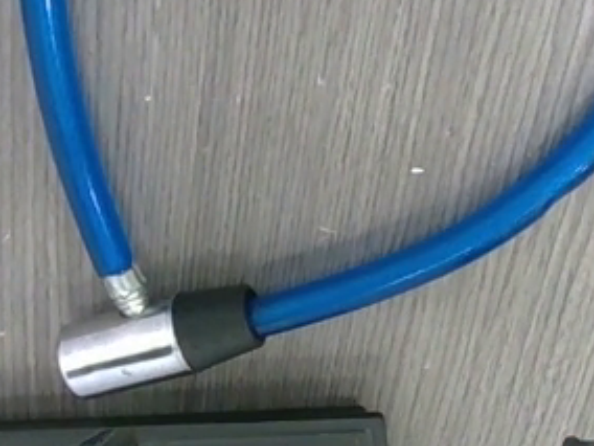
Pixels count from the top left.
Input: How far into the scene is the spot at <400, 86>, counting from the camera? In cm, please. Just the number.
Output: 25.2
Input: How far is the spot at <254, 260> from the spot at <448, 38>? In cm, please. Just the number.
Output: 8.7
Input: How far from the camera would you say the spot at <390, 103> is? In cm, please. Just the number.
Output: 25.4
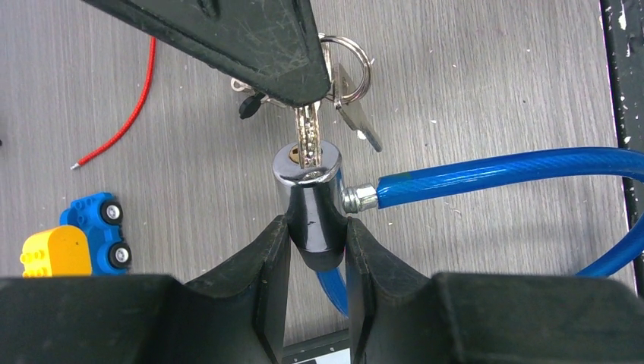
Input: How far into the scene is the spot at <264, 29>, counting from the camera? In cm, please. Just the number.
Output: 8.2
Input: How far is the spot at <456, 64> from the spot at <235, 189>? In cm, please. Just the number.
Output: 23.4
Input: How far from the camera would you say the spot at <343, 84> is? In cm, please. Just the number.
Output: 10.4
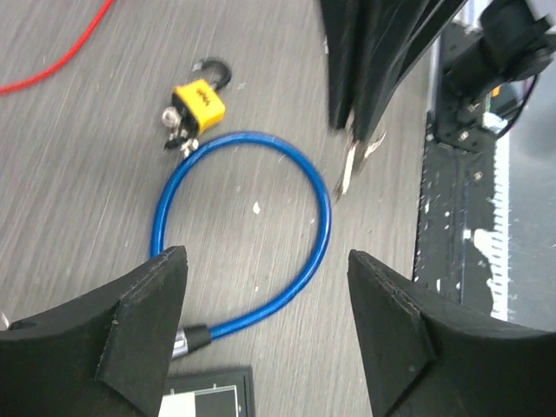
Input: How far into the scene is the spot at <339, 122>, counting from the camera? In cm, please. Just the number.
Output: 16.2
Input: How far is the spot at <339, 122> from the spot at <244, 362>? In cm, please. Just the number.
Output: 26.9
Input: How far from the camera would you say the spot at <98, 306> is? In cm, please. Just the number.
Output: 8.6
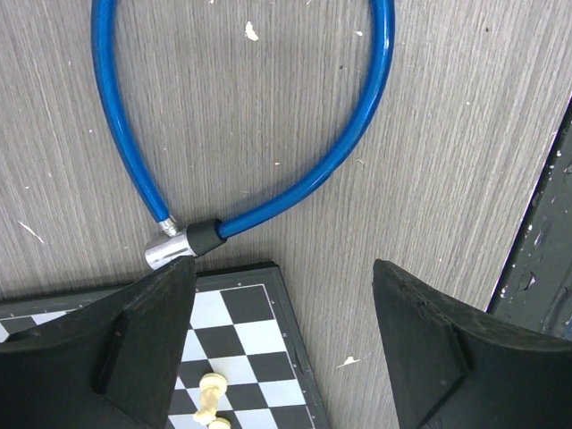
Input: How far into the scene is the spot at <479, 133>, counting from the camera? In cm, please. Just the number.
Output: 24.0
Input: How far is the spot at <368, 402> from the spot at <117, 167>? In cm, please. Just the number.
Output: 31.1
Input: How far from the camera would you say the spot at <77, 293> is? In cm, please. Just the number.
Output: 32.1
